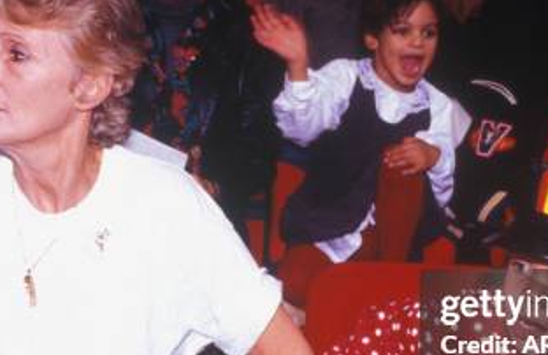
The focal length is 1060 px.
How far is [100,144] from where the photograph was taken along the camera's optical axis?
5.05 feet

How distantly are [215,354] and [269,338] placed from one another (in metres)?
0.15

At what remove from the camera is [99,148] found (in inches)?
60.8

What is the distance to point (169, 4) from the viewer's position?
2443mm

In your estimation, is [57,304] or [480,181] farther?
[480,181]

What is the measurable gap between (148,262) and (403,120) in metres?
1.05

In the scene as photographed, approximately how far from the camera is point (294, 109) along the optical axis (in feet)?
7.47

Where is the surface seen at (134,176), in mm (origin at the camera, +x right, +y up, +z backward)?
(-198, 1, -1515)

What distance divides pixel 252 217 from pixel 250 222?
0.04 m

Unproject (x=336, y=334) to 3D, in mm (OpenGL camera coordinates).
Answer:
(98, -247, -1655)

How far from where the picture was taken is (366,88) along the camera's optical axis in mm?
2372

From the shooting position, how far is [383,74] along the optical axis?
7.84 ft

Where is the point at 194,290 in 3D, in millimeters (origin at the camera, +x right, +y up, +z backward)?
(-111, -158, -1474)

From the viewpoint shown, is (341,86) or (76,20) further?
(341,86)

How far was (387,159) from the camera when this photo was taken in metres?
2.29

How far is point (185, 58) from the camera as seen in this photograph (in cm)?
239

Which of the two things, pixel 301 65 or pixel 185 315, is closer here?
pixel 185 315

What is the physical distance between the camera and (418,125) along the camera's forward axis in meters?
2.38

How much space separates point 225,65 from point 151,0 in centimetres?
24

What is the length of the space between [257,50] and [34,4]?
1.04m

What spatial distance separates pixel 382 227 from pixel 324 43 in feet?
1.79
